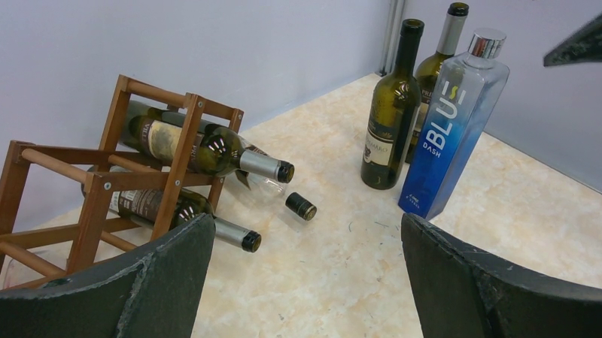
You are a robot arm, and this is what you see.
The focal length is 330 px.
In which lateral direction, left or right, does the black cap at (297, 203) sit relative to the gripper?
left
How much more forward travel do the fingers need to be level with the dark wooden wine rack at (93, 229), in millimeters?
86
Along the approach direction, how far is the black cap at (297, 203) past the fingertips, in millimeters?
235
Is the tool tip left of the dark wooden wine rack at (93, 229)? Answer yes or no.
No
